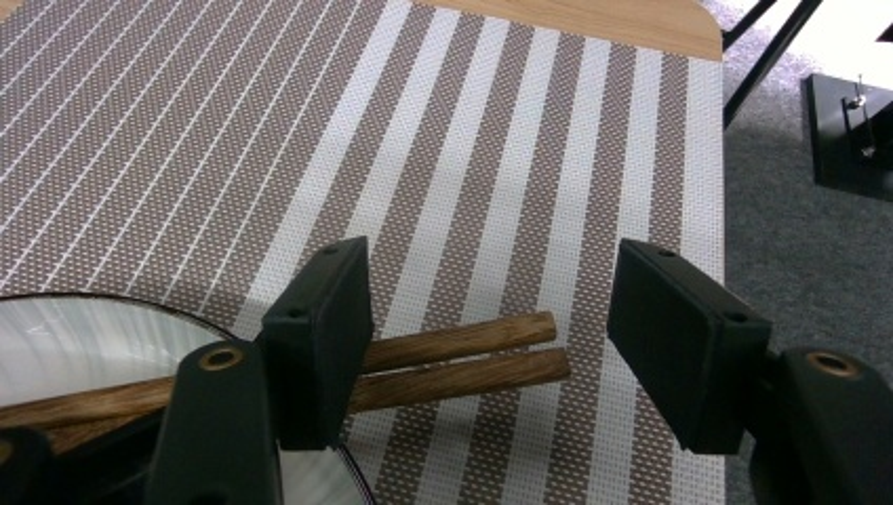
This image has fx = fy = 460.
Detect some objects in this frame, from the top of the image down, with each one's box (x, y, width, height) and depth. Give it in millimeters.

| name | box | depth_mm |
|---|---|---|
| striped woven placemat | [0, 0, 725, 503] | 166 |
| black metal bracket | [802, 74, 91, 128] | 965 |

